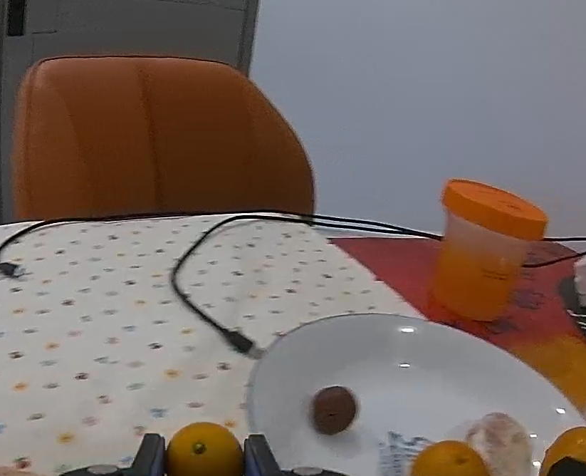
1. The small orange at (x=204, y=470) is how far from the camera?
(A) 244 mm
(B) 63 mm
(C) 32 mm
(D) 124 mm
D
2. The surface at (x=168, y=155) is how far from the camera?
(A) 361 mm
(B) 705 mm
B
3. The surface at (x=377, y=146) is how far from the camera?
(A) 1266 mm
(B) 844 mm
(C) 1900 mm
A
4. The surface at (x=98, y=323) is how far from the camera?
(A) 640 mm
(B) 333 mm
B
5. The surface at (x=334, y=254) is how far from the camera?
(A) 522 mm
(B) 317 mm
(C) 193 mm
A
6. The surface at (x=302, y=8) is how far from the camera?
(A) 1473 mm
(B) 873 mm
A
